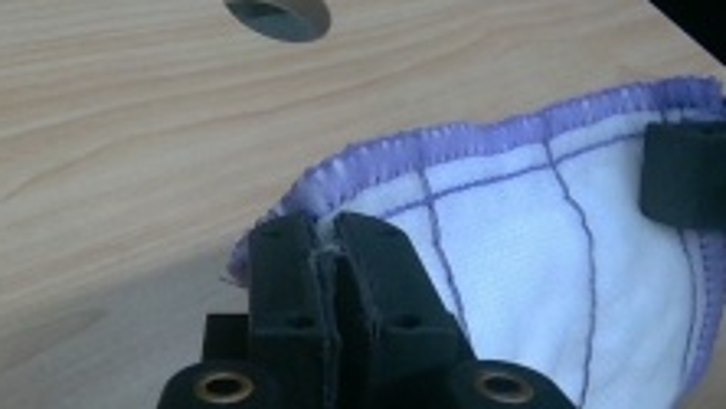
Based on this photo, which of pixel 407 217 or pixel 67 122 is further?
pixel 67 122

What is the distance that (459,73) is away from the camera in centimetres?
33.5

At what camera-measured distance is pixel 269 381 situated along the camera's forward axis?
0.237 ft

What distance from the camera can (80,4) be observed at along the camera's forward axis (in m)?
0.27

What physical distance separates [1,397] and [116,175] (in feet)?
0.27

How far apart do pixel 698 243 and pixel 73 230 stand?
0.545 ft

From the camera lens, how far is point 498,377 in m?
0.07

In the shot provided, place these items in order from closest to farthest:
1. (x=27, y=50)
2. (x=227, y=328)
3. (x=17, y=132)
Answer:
(x=227, y=328)
(x=17, y=132)
(x=27, y=50)

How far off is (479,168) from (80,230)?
120 mm

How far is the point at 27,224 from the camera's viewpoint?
0.648ft

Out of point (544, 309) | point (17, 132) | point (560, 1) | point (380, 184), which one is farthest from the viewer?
point (560, 1)

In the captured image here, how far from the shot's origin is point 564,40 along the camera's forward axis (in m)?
0.39

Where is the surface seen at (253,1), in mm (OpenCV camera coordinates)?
(-51, -93, 329)

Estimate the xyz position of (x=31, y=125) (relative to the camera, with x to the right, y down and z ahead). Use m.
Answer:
(-0.108, -0.026, 0.221)

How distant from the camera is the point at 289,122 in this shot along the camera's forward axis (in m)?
0.27

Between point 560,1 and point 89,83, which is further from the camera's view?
point 560,1

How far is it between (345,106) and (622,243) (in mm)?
142

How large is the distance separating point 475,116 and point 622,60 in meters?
0.12

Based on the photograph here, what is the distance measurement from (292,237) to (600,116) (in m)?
0.09

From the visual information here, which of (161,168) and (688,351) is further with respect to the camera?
(161,168)

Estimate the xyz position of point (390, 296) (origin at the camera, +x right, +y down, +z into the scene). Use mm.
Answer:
(3, 11, 86)

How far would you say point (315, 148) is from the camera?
266 mm

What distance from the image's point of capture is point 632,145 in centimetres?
17.1
